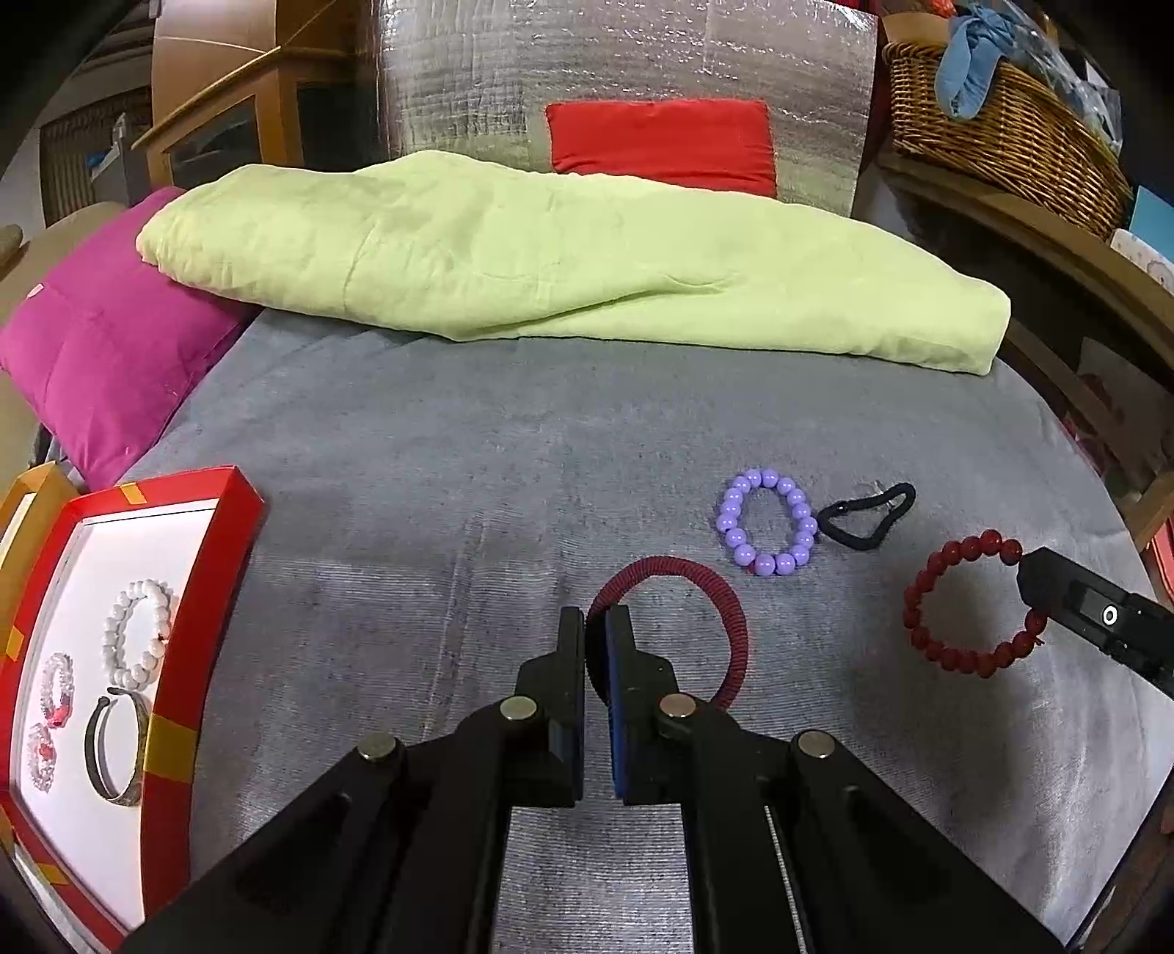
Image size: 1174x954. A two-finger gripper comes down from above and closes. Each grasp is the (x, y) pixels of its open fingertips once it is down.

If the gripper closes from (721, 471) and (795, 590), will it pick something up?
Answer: Yes

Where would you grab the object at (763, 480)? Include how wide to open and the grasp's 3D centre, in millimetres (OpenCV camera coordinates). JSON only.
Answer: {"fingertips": [[733, 465], [833, 573]], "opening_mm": 78, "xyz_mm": [94, 6, 204]}

